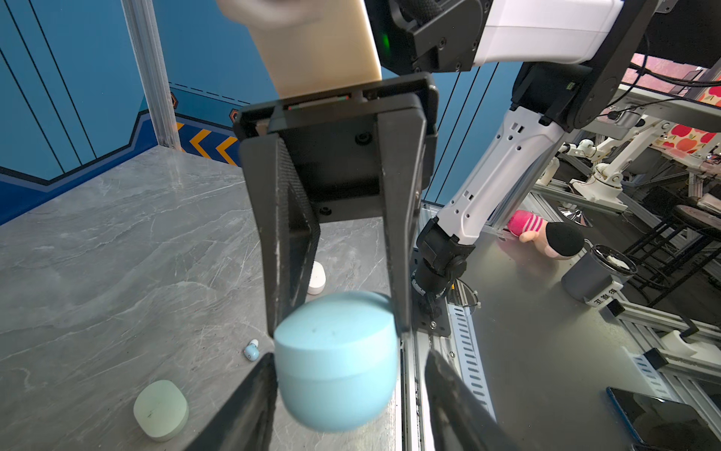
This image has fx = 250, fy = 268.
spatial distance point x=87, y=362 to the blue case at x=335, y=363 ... 43.2 centimetres
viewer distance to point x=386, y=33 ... 18.1 centimetres
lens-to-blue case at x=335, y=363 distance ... 6.8 centimetres
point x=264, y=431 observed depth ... 7.9 centimetres
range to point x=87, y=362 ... 31.7 centimetres
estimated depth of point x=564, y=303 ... 58.2 centimetres
